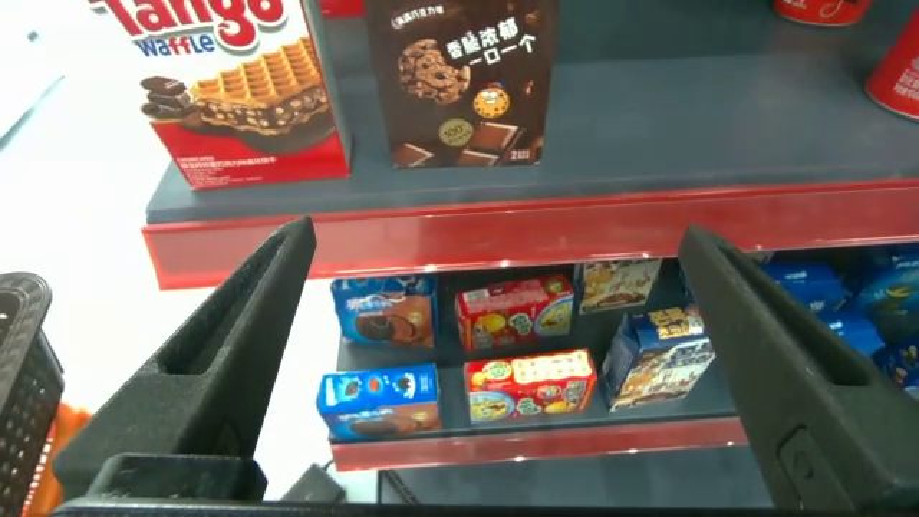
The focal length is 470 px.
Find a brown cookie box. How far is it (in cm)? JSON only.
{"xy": [464, 50], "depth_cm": 20.4}
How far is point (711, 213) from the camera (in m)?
0.251
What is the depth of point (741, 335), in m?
0.098
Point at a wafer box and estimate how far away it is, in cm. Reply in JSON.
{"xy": [237, 94], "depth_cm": 21.7}
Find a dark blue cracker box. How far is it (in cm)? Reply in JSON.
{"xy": [375, 402], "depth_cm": 47.8}
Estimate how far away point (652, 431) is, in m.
0.535
